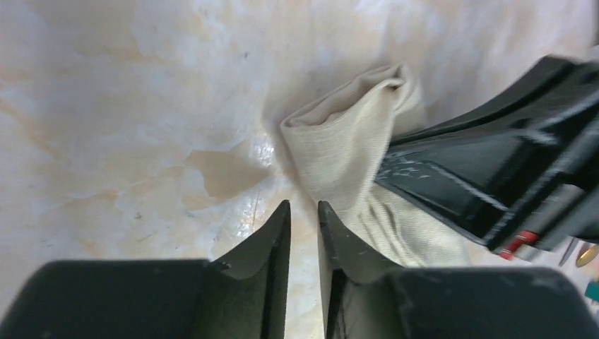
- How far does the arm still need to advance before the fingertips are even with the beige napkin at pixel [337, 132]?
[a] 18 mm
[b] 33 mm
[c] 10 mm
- b
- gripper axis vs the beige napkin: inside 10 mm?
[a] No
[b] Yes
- a
